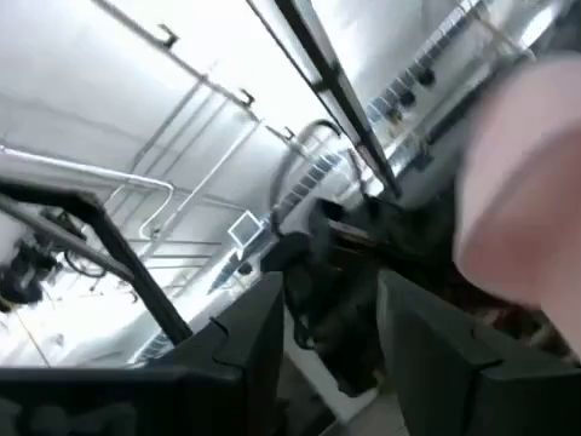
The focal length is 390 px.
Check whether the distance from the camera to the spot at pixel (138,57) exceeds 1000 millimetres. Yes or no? Yes.
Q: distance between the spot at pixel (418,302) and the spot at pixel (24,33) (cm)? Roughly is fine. About 199 centimetres.
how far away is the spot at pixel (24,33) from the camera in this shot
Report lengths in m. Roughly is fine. It's 1.56 metres away.
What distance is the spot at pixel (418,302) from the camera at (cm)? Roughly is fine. Roughly 8 centimetres.
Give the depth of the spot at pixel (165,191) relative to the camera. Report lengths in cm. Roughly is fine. Somewhere near 290 centimetres.
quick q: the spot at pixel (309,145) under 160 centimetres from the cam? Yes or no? No.
